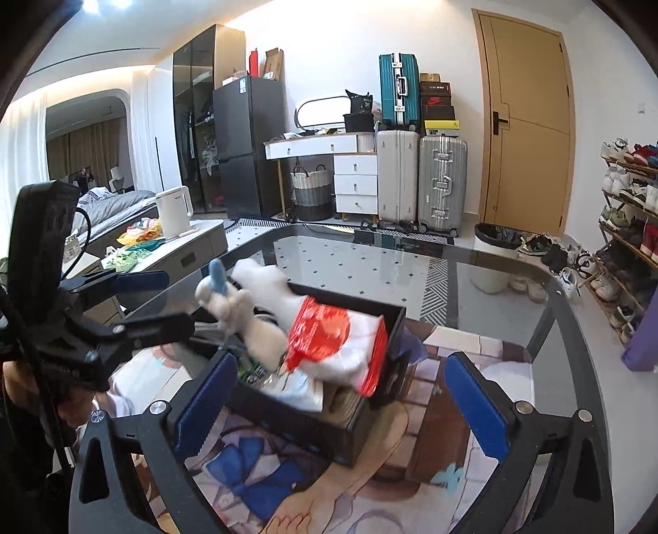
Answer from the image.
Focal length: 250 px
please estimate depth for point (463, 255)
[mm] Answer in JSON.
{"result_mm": 491}
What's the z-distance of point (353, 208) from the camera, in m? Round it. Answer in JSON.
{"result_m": 1.97}
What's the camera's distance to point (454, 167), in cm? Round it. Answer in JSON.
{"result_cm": 148}
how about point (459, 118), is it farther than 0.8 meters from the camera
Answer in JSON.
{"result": true}
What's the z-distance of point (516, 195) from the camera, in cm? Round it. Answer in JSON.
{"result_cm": 178}
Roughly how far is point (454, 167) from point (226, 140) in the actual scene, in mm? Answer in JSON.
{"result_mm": 2024}
